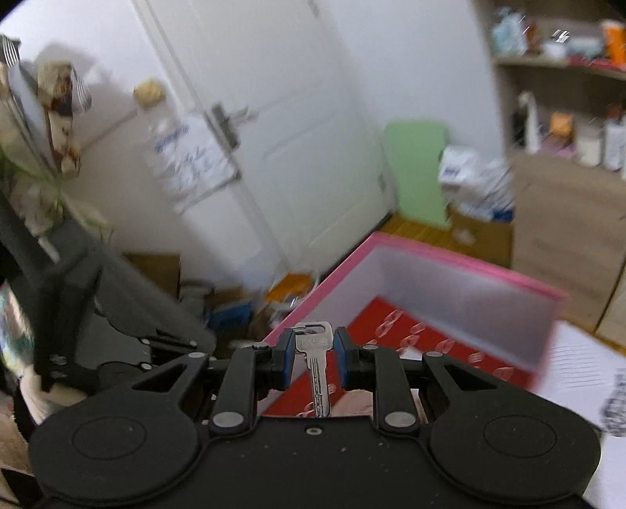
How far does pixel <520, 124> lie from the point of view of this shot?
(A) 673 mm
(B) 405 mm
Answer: (A) 673 mm
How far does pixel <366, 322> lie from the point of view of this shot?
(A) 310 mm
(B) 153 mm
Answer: (A) 310 mm
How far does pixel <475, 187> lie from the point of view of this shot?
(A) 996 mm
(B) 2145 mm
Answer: (A) 996 mm
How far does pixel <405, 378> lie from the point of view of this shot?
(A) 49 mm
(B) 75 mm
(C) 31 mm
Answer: (B) 75 mm
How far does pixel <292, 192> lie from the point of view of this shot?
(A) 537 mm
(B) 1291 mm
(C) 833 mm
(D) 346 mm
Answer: (B) 1291 mm
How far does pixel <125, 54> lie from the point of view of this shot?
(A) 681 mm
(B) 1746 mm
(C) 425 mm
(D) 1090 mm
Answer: (A) 681 mm
